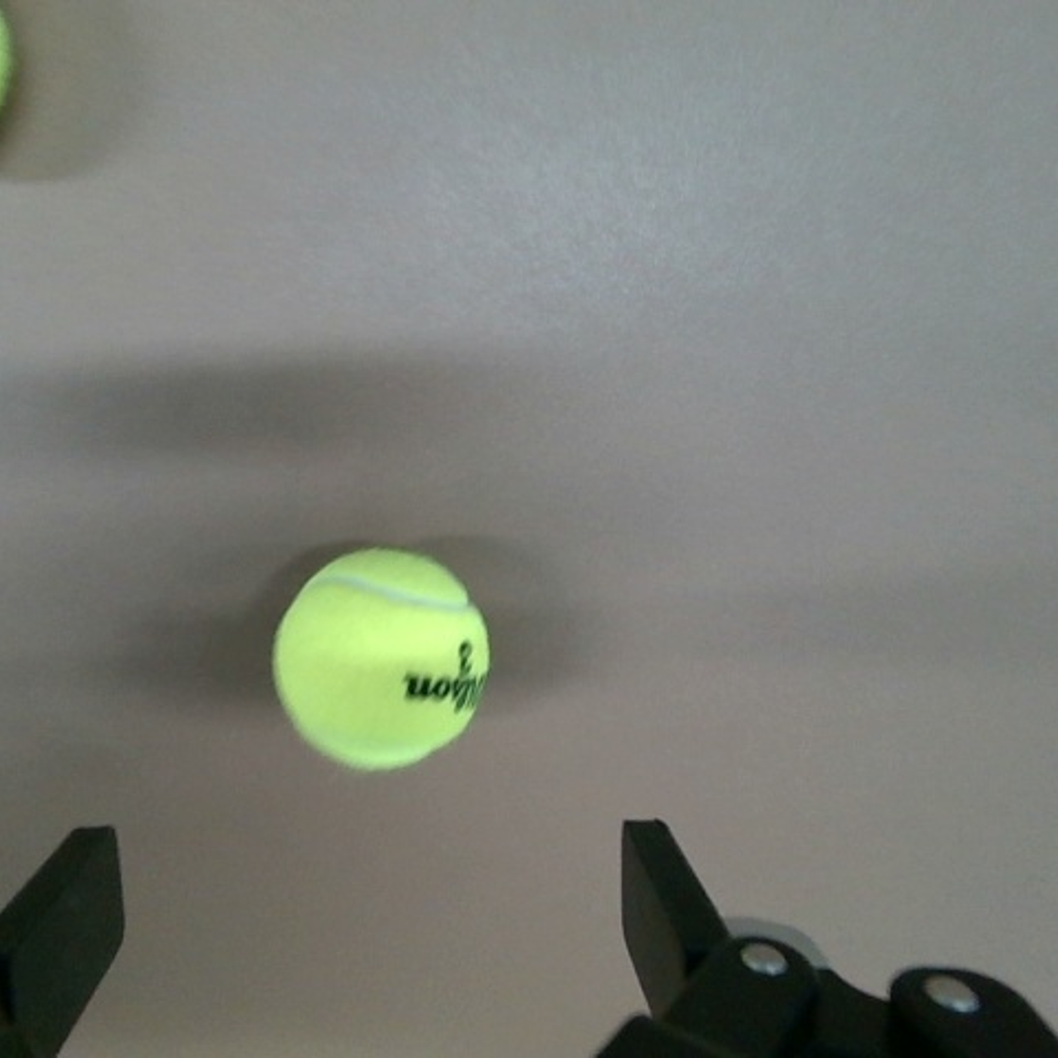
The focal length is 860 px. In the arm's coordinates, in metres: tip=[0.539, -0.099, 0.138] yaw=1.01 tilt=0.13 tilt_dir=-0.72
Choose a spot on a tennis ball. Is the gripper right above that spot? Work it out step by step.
Tennis ball: pixel (382, 660)
Spot straight below the gripper: (394, 661)
Gap right in the picture ≈ -0.004 m
Gap up in the picture ≈ 0.000 m
Picture right, in the arm's axes = (cos(yaw), sin(yaw)) = (cos(1.01), sin(1.01)) = (0.532, 0.847)
Picture up, in the arm's axes = (-sin(yaw), cos(yaw)) = (-0.847, 0.532)
Move = gap right × picture right + gap up × picture up = -0.004 × (0.532, 0.847) + 0.000 × (-0.847, 0.532) = (-0.002, -0.003) m
Goal = tip + move = (0.539, -0.099) + (-0.002, -0.003) = (0.537, -0.102) m
Distance to move = √((-0.002)² + (-0.003)²) = 0.004 m
Lined up (within 0.02 m)? 0.004 < 0.02, so yes
